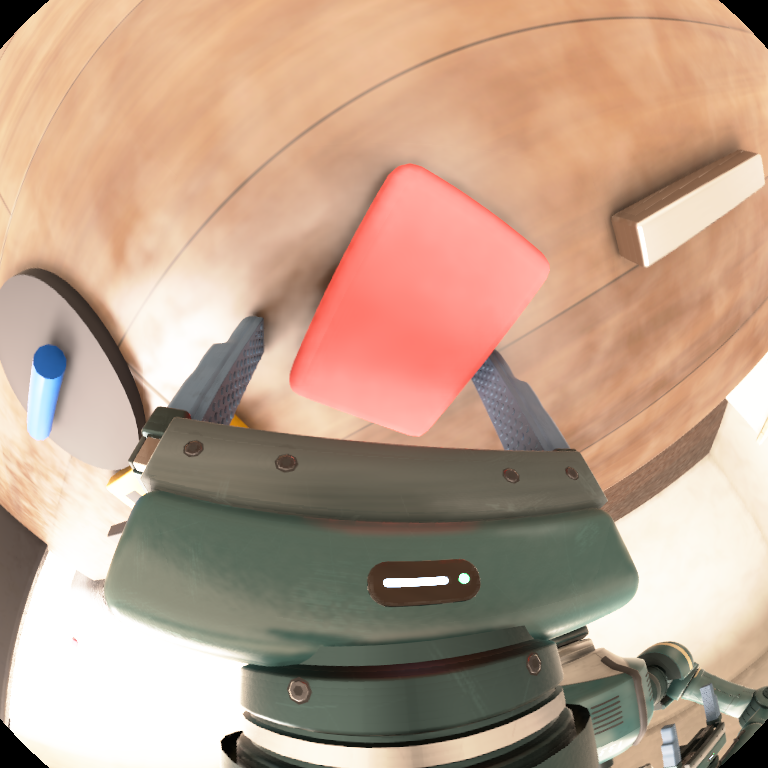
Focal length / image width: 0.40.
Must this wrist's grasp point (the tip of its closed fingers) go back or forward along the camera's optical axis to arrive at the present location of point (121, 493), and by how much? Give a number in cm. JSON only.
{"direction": "forward", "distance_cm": 4.9}

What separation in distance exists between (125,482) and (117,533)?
1.88 inches

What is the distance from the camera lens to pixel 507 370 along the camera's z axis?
0.451ft

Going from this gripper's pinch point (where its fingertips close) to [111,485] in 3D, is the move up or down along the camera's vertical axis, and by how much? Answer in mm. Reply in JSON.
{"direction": "down", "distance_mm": 112}

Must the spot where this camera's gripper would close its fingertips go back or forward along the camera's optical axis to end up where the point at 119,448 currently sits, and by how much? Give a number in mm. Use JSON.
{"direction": "forward", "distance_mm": 19}

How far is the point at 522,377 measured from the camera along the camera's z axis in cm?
16.9

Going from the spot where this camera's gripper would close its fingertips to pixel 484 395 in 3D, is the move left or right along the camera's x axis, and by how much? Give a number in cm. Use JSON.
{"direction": "right", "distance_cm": 5.4}

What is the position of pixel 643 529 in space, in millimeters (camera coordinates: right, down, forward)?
(3078, 1726, 2426)

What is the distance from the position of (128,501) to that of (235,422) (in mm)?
187

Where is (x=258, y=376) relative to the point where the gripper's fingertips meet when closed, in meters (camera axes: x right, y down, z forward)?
(-0.063, 0.014, 0.005)

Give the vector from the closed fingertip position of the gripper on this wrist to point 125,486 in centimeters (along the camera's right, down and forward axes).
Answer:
(-22.4, 10.9, 4.1)

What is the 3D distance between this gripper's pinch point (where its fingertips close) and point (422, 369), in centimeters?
3.3

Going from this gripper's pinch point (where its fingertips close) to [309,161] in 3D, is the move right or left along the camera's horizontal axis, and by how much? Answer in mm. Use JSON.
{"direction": "left", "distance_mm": 25}

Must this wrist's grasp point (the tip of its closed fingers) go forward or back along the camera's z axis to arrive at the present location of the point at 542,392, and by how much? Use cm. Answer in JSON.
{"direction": "forward", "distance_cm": 2.5}

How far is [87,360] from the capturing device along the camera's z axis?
126 millimetres

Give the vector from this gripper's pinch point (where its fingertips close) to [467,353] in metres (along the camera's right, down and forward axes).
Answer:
(0.040, 0.005, -0.025)

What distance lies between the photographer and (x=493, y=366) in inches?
5.53

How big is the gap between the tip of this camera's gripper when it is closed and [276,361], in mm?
51

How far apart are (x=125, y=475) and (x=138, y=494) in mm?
27

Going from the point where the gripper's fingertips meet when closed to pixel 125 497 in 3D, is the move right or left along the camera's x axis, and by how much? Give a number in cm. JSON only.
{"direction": "left", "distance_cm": 24.0}
